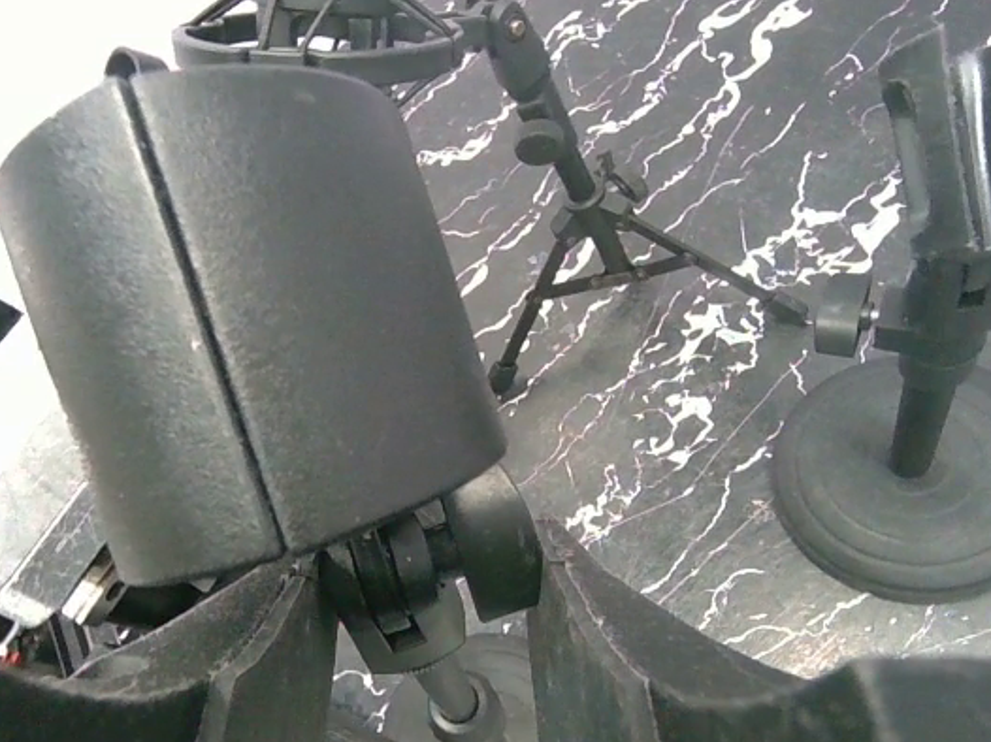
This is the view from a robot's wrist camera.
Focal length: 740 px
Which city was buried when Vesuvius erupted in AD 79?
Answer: Pompeii was buried when Mount Vesuvius erupted in AD 79.
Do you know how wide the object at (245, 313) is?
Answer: 0.056 meters
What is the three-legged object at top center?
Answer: a small black tripod stand
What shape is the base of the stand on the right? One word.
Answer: Round
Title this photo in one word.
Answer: Stands
